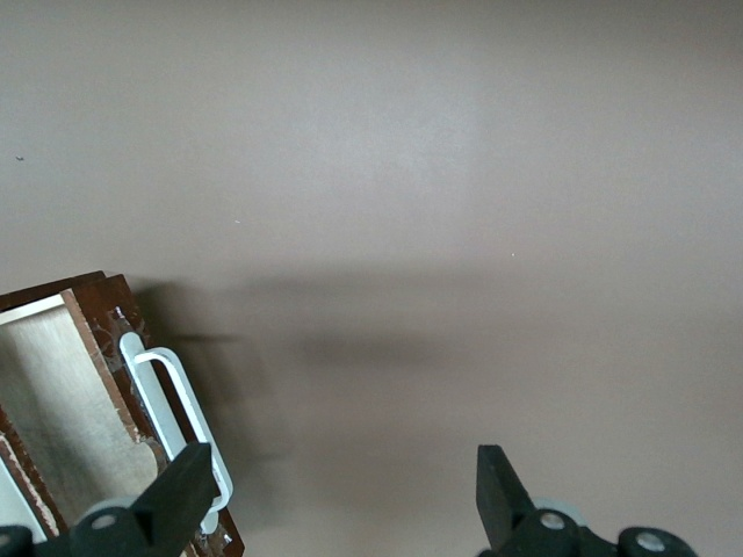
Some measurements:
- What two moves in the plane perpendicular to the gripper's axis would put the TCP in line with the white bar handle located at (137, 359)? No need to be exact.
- left 20 cm / down 5 cm
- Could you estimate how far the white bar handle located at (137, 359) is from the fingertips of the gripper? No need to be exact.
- approximately 31 cm
